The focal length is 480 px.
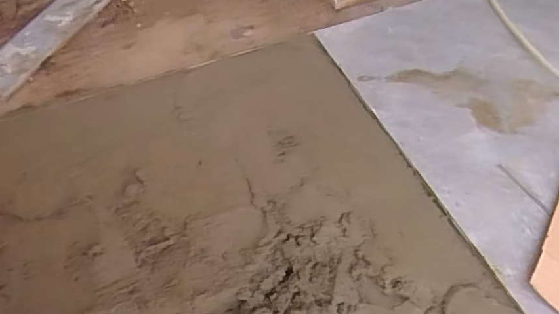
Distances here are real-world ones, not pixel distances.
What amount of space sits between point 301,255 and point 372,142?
228 millimetres

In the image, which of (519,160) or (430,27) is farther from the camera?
(430,27)

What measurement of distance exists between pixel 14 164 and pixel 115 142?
0.144m

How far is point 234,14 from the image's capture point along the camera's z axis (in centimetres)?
94.5

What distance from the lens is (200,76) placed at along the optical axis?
31.00 inches

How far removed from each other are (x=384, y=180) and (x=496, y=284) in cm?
20.2

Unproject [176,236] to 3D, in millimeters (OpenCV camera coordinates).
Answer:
(-140, 109, 639)

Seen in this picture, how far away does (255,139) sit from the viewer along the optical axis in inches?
29.07

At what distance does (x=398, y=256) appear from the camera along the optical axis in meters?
0.651

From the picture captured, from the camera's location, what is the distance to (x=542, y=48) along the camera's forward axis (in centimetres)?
93.9

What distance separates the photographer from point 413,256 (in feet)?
2.141

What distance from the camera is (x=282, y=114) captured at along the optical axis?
0.765m

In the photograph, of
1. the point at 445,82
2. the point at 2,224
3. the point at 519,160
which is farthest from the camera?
the point at 445,82

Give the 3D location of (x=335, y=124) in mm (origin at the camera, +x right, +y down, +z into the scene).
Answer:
(88, -51, 771)

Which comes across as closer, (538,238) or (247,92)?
(538,238)

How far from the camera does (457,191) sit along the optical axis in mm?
717

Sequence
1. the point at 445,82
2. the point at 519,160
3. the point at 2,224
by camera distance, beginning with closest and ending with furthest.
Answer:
1. the point at 2,224
2. the point at 519,160
3. the point at 445,82

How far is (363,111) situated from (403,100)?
75 mm

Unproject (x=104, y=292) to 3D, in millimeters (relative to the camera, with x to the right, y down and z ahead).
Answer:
(-223, 173, 592)

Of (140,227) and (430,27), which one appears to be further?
(430,27)

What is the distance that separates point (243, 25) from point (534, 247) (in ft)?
2.042

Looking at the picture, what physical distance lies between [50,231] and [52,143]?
145 millimetres

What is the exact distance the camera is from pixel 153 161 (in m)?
0.694
